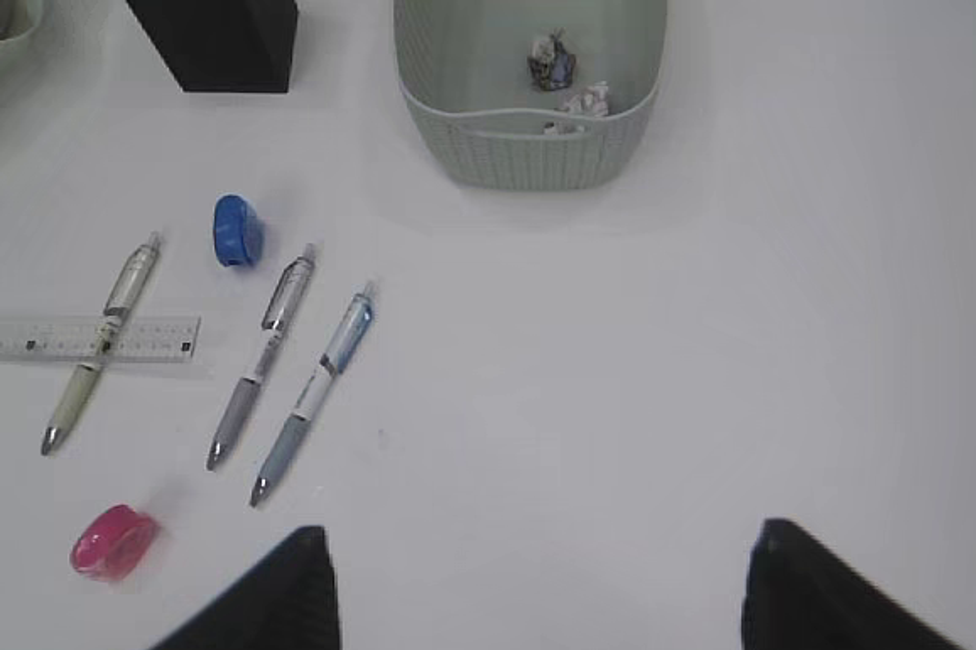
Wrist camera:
In relation to the pink sharpener @ (119, 539), is the basket @ (482, 117) right or left in the image?
=> Right
With respect to the pink sharpener @ (119, 539), does the basket @ (482, 117) appear down or up in the frame?
=> Up
Advancing 160 millimetres: do the gripper fingertips pass the pink sharpener @ (119, 539)?
=> Nope
